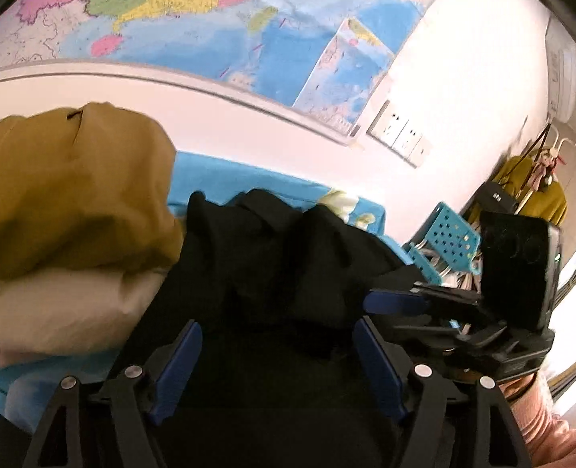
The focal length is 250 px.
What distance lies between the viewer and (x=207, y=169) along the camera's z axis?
1.114ft

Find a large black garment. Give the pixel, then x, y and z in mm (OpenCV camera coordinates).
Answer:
(272,259), at (-17, 28, 276)

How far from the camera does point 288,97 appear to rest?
32.6 centimetres

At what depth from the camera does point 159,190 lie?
0.505 ft

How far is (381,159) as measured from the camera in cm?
50.9

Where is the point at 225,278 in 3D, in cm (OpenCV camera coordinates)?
(-5.4, 3.8, 20.7)

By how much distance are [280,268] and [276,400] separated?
145 millimetres

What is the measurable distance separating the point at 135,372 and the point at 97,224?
0.079 meters

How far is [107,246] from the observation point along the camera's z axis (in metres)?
0.103

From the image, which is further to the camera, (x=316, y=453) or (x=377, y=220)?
(x=377, y=220)

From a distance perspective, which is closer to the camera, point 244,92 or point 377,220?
point 244,92

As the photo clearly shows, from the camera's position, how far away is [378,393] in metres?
0.072

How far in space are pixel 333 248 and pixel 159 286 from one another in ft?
0.789

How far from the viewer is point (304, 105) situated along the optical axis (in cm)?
34.7

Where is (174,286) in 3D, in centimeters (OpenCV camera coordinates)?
(-7.6, 3.4, 15.0)

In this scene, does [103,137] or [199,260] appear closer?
[103,137]

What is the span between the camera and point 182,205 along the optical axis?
0.329 m

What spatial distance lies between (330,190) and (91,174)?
0.444 meters

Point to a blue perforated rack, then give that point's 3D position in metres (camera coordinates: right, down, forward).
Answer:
[452, 239], at (0.628, 0.005, 0.783)
